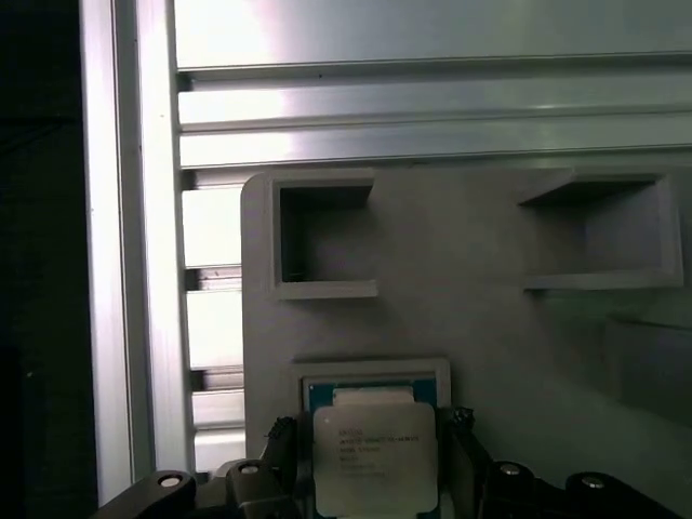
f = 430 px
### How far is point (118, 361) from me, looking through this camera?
6.6 in

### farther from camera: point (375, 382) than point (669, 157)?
no

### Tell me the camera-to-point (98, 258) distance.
6.6 in

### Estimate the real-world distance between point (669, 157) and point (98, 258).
9.4 in

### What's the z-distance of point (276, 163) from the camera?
6.8 in

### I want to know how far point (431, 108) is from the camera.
6.9 in

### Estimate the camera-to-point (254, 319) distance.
6.5 in

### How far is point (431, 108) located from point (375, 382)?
4.4 in

